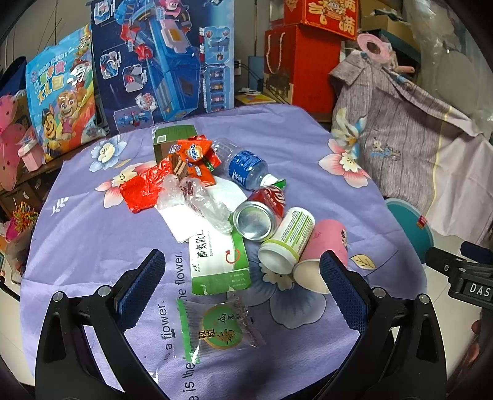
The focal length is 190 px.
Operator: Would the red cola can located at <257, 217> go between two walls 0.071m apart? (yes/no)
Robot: yes
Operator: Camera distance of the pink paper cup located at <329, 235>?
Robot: 0.222m
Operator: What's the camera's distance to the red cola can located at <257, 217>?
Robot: 0.229m
